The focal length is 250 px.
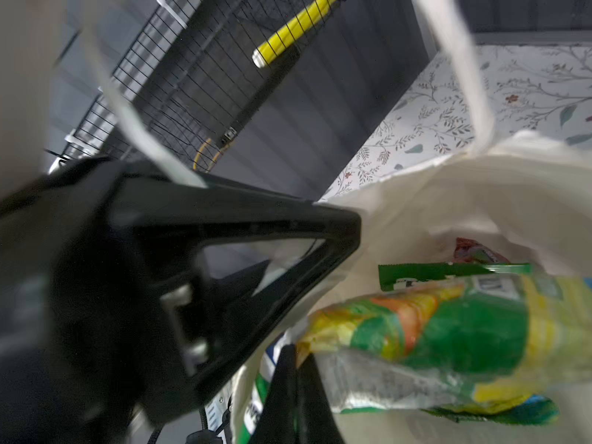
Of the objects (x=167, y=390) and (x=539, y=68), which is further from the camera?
(x=539, y=68)

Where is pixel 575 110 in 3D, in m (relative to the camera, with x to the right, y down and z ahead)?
(0.357, -0.134, 0.313)

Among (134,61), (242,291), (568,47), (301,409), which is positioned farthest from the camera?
(568,47)

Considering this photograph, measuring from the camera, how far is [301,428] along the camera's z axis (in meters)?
0.060

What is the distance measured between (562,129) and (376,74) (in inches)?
12.30

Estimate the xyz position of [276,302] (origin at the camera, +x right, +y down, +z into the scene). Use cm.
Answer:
(-0.7, 2.7, 9.0)

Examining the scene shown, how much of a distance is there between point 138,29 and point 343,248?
0.386 metres

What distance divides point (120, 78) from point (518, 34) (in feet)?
2.032

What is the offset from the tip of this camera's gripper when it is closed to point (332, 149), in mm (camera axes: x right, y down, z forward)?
(80, -197, 446)

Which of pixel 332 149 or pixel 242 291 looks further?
pixel 332 149

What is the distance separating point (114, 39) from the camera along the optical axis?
1.004 feet

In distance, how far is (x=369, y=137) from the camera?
52.0cm

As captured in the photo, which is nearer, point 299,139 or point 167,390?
point 167,390

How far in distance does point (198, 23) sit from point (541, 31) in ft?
1.743

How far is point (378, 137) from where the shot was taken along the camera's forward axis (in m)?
0.503

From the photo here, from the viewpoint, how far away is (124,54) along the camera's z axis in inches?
12.10

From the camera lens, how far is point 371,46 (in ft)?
1.544

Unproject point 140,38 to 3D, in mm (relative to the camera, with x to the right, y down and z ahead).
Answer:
(-198, -219, 311)

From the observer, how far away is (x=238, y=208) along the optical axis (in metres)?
0.070

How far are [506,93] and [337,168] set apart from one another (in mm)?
308

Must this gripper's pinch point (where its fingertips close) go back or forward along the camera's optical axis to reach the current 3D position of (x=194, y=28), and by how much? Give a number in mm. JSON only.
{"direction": "forward", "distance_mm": 231}

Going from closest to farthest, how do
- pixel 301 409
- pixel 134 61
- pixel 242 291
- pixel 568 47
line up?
pixel 301 409
pixel 242 291
pixel 134 61
pixel 568 47

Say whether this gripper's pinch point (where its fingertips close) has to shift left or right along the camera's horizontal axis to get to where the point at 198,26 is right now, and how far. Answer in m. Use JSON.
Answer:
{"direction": "left", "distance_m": 0.130}

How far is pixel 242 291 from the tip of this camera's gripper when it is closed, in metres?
0.031

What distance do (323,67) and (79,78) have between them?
14.29 inches

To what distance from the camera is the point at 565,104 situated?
0.321 m

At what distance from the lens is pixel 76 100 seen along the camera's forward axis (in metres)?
0.314
